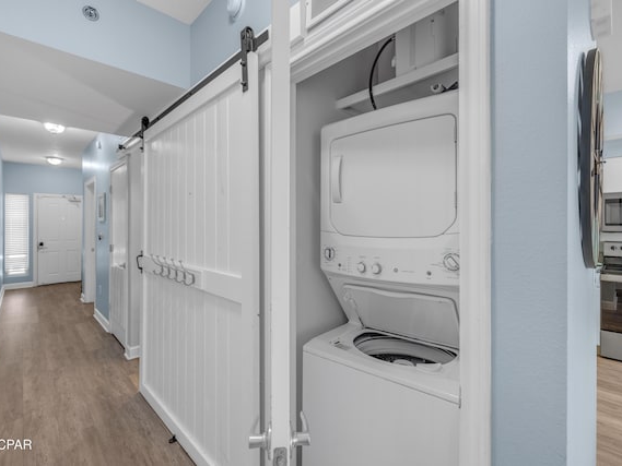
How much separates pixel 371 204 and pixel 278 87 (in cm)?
73

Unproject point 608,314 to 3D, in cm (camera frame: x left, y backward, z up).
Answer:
(-294, -323, -81)

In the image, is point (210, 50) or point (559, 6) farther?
point (210, 50)

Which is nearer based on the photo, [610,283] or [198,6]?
[198,6]

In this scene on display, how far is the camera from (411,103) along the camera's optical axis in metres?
1.12

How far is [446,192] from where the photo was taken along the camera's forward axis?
3.40ft

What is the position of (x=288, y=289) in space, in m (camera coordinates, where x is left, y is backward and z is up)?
(0.04, -0.59, -0.11)

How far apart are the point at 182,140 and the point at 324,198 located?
107cm

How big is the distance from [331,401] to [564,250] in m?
0.94

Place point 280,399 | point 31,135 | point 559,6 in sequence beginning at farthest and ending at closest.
1. point 31,135
2. point 559,6
3. point 280,399

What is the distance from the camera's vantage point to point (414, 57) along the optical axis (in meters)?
1.30

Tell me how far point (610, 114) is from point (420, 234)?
144 inches

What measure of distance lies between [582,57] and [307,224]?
1068 millimetres

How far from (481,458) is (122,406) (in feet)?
8.27

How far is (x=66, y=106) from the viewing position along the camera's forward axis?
223 centimetres

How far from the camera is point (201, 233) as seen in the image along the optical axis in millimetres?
1702

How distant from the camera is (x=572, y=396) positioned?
0.74 metres

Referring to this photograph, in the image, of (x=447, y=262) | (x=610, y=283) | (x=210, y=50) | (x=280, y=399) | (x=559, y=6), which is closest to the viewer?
(x=280, y=399)

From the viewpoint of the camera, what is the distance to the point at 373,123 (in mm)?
1227

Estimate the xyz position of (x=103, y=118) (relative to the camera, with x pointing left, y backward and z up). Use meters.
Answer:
(1.67, -2.52, 0.92)

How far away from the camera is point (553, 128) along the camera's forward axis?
71cm

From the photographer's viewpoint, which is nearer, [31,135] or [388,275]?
[388,275]

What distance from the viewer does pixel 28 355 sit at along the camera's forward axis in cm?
323
